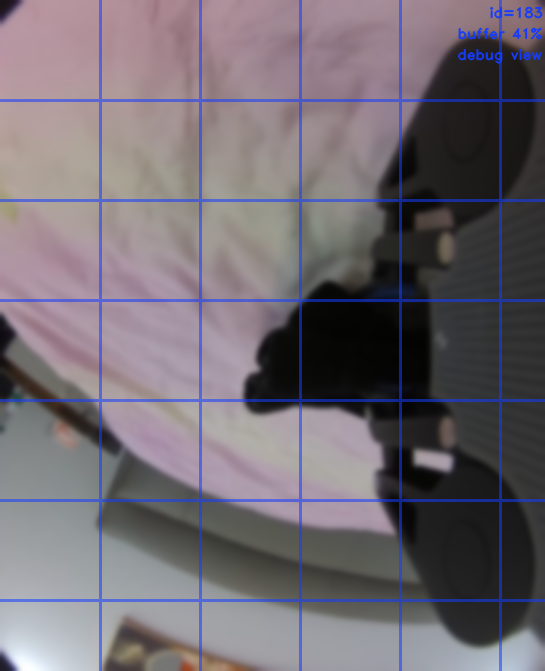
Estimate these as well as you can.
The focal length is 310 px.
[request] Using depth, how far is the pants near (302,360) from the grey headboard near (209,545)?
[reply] About 120.3 cm.
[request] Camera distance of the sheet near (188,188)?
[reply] About 14.7 cm.
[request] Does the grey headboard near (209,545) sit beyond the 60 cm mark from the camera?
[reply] Yes.
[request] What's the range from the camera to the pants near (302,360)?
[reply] About 11.3 cm.
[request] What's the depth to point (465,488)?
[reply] About 4.8 cm.
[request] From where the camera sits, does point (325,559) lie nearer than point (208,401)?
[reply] No.
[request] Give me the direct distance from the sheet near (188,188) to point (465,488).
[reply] About 17.1 cm.
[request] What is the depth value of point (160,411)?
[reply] About 48.9 cm.
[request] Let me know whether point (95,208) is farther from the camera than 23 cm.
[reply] No.
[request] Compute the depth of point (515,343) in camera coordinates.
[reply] About 4.0 cm.
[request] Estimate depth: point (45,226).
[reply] About 17.7 cm.
